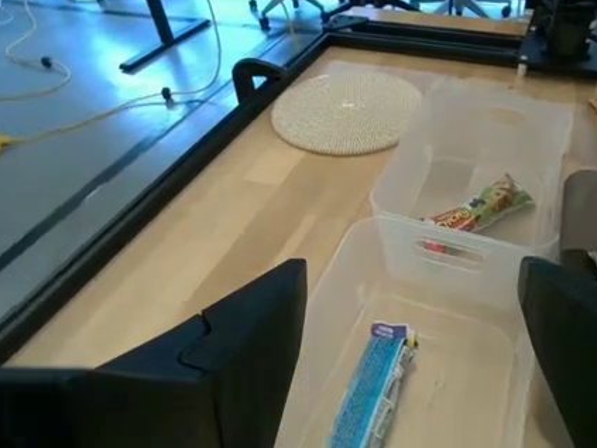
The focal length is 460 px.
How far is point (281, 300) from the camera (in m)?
0.085
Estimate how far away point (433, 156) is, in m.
0.518
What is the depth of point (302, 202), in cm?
48.2
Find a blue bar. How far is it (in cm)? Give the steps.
Position in the image: (371, 378)
Endpoints: (350, 380), (397, 396)
Apparent size = sqrt((397 - 350)^2 + (396 - 380)^2) = 50 px
Real size: about 3.3 cm
Depth = focal length * real size / apparent size = 460 * 3.3 / 50 = 30.4 cm
